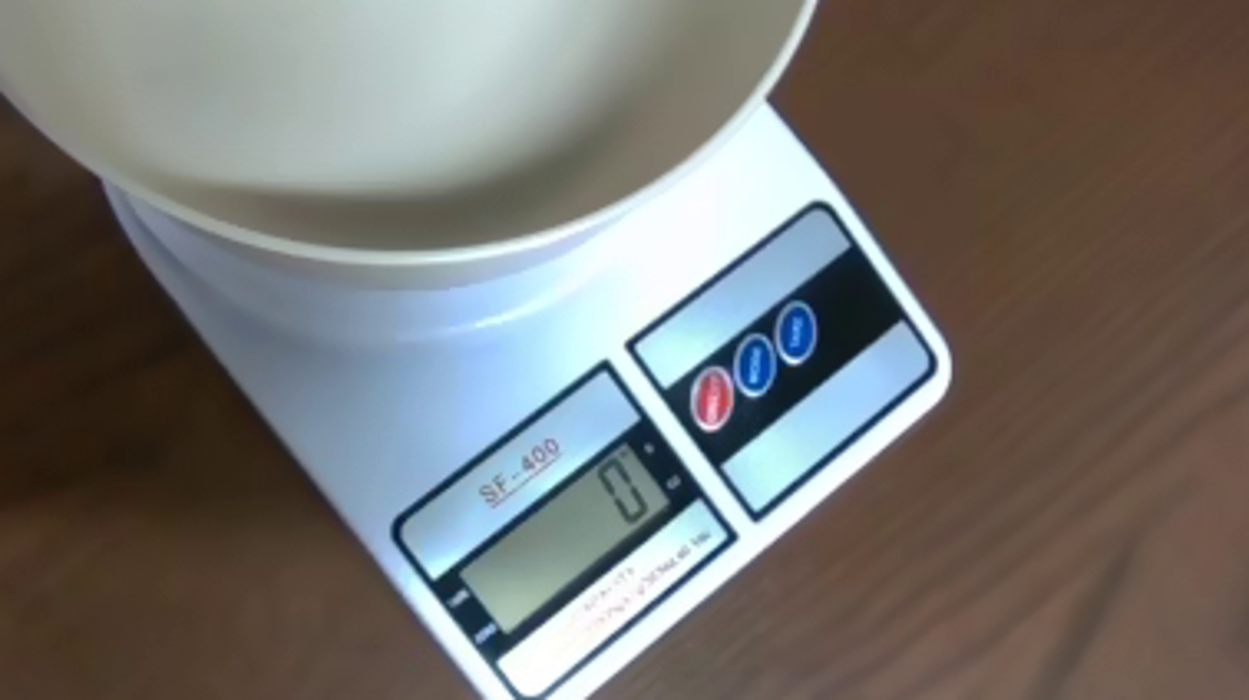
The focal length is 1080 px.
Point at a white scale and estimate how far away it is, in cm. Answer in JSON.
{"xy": [566, 427], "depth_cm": 26.2}
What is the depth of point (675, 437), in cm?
26.8
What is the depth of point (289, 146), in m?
0.243
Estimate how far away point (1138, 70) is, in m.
0.324
